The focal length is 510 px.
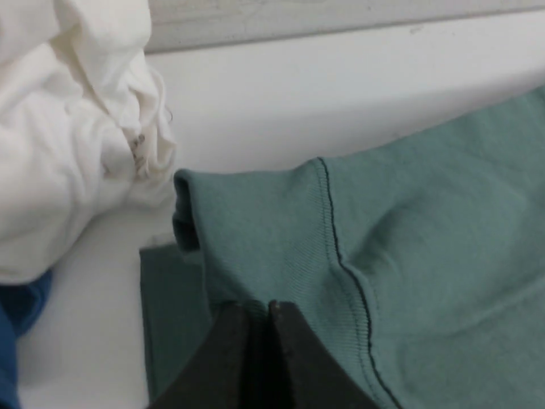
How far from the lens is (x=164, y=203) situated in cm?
22.9

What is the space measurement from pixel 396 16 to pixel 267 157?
11.1cm

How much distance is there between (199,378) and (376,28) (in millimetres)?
242

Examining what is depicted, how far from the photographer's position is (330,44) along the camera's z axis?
0.888 ft

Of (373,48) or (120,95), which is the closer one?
(120,95)

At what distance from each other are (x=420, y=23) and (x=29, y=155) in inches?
8.36

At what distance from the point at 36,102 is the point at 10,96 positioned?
11 millimetres

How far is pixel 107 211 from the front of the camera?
0.226 meters

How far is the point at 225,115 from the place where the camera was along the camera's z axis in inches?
9.82

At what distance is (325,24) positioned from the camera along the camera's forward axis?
27.7 cm

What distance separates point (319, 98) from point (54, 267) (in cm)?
14.7

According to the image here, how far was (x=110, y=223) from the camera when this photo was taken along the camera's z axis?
225mm

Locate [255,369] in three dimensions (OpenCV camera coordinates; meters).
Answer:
(-0.003, 0.031, 0.095)

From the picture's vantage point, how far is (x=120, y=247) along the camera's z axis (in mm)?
222

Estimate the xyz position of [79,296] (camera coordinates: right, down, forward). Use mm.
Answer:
(-81, 39, 213)

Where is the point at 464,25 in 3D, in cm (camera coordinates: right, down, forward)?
(10.2, -9.5, 28.0)

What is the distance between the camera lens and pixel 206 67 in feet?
0.855

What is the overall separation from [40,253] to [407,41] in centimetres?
20.7

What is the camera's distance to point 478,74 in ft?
0.872

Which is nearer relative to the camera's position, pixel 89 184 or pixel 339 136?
pixel 89 184

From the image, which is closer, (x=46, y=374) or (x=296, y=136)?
(x=46, y=374)
